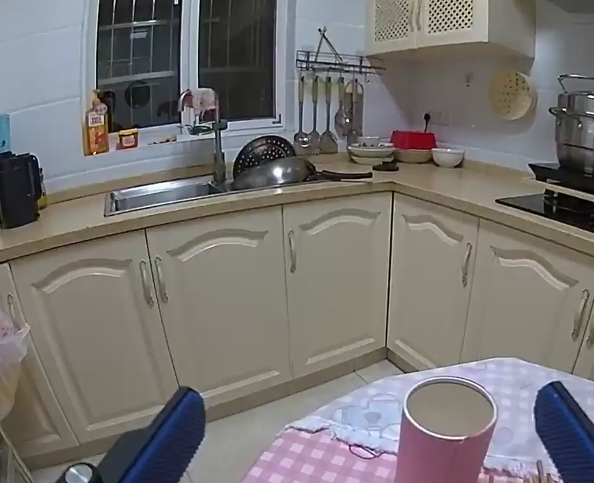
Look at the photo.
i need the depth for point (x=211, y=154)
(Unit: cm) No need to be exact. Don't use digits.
One hundred sixty-eight centimetres.

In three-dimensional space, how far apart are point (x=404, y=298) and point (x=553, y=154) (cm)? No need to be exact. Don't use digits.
Eighty-four centimetres.

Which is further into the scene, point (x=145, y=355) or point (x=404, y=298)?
Point (x=404, y=298).

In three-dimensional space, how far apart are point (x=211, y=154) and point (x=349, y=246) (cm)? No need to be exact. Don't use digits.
Seventy-three centimetres.

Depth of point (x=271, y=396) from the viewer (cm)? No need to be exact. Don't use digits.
One hundred forty-four centimetres.

